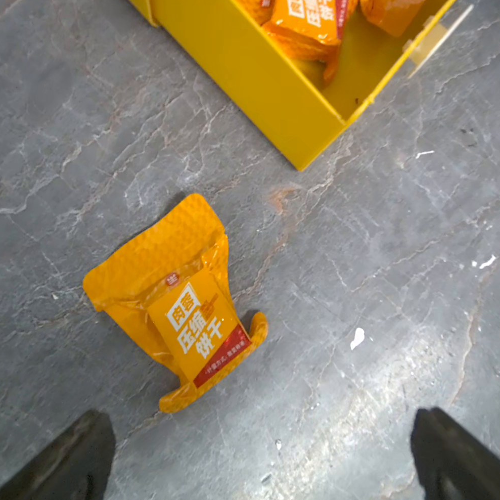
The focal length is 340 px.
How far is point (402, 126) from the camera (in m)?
0.22
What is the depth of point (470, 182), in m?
0.22
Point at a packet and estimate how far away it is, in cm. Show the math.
Pixel: (161, 287)
Endpoints: (138, 235), (228, 374)
Size in the image = sqrt((228 - 138)^2 + (374 - 235)^2) = 166 px
True size ≈ 7.5 cm
Distance = focal length * true size / size in the image = 340 * 7.5 / 166 = 15.4 cm
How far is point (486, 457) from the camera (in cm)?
7.1
